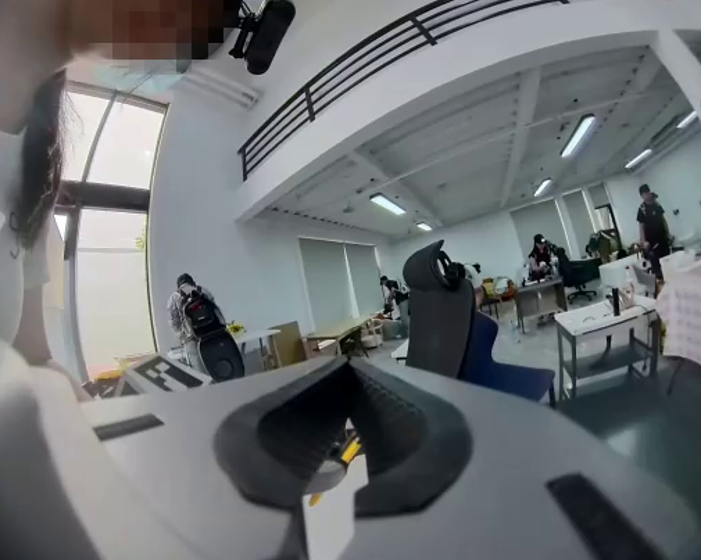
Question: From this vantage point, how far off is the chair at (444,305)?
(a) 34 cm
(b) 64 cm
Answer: b

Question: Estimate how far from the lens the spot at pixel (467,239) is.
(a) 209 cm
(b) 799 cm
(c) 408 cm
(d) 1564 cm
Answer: c

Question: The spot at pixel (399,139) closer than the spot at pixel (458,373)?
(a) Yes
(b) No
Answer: b

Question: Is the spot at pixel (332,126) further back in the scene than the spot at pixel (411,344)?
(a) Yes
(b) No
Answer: a

